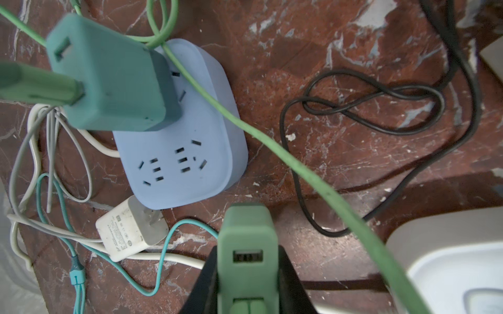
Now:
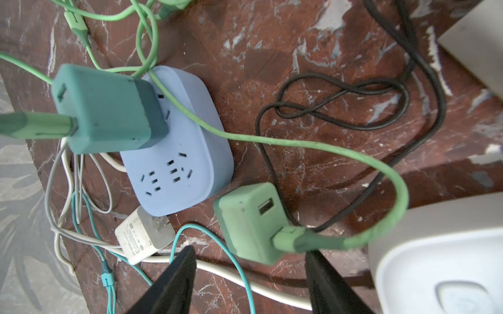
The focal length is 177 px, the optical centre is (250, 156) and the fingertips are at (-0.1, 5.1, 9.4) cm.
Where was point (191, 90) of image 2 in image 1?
[212, 72]
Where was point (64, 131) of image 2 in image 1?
[66, 98]
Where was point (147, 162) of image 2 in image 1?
[150, 148]
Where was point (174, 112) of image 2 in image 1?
[191, 94]
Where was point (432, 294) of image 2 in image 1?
[460, 300]
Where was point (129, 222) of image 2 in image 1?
[116, 214]
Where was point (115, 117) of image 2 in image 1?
[131, 89]
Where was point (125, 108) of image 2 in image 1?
[141, 81]
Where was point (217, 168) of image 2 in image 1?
[236, 161]
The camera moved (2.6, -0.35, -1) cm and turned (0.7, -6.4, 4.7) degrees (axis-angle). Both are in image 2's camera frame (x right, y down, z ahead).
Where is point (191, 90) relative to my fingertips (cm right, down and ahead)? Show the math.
Match in image 1: (212, 72)
Lens distortion: small
Without the rotation = (212, 72) rotated by (-0.7, 6.4, -4.7) degrees = (226, 79)
Parallax in x = 226 - 191 = 35 px
Pixels from centre = 226 - 250 = -24 px
Depth = (focal length * move right - pixels from centre * move ahead) / parallax = (177 * 2.6 - (-24) * (-1)) / 35 = (460.2 - 24) / 35 = 436.2 / 35 = 12.5 cm
Right of the camera ~ -4.1 cm
Down from the camera ~ -4.4 cm
From the fingertips = (right, down, depth) - fingertips = (-4.1, -4.4, 12.5) - (-0.1, 5.1, 9.4) = (-4.0, -9.5, 3.1) cm
Between the fingers? no
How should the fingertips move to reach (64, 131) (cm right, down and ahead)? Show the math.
Match in image 1: (66, 98)
Lens distortion: small
Without the rotation = (66, 98) rotated by (-0.7, 6.4, -4.7) degrees = (100, 119)
Parallax in x = 100 - 64 = 36 px
Pixels from centre = 100 - 250 = -150 px
Depth = (focal length * move right - pixels from centre * move ahead) / parallax = (177 * 2.6 - (-150) * (-1)) / 36 = (460.2 - 150) / 36 = 310.2 / 36 = 8.6 cm
Right of the camera = (x - centre x) * depth / focal length = (64 - 250) * 8.6 / 177 = -9.0 cm
Down from the camera = (y - centre y) * depth / focal length = (131 - 156) * 8.6 / 177 = -1.2 cm
From the fingertips = (right, down, depth) - fingertips = (-9.0, -1.2, 8.6) - (-0.1, 5.1, 9.4) = (-8.9, -6.3, -0.8) cm
Between the fingers? no
